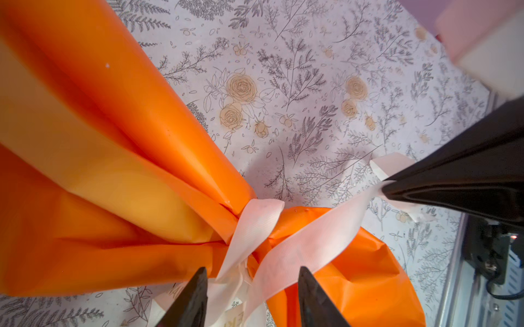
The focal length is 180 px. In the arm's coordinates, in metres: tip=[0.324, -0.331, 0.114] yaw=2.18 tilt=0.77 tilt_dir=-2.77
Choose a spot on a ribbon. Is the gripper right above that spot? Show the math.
Ribbon: pixel (255, 224)
Spot straight below the gripper: (242, 266)
Offset right in the image ≈ 0.007 m
Offset up in the image ≈ 0.024 m
Image right, in the arm's axes = (cos(yaw), sin(yaw)) = (cos(2.18), sin(2.18)) = (-0.572, 0.820)
Image up, in the arm's axes = (-sin(yaw), cos(yaw)) = (-0.820, -0.572)
Move = offset right × image right + offset up × image up = 0.007 × (-0.572, 0.820) + 0.024 × (-0.820, -0.572) = (-0.024, -0.008) m
Goal = tip + move = (0.324, -0.331) + (-0.024, -0.008) = (0.300, -0.339) m
Length of the move = √((-0.024)² + (-0.008)²) = 0.025 m
Lined up (within 0.02 m)? 0.025 ≥ 0.02, so no
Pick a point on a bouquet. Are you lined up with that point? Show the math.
Bouquet: pixel (127, 136)
Spot straight below the gripper: (242, 266)
Offset right in the image ≈ -0.069 m
Offset up in the image ≈ 0.069 m
Image right, in the arm's axes = (cos(yaw), sin(yaw)) = (cos(2.18), sin(2.18)) = (-0.572, 0.820)
Image up, in the arm's axes = (-sin(yaw), cos(yaw)) = (-0.820, -0.572)
Move = offset right × image right + offset up × image up = -0.069 × (-0.572, 0.820) + 0.069 × (-0.820, -0.572) = (-0.017, -0.096) m
Goal = tip + move = (0.324, -0.331) + (-0.017, -0.096) = (0.307, -0.427) m
Length of the move = √((-0.017)² + (-0.096)²) = 0.097 m
Lined up (within 0.02 m)? 0.097 ≥ 0.02, so no
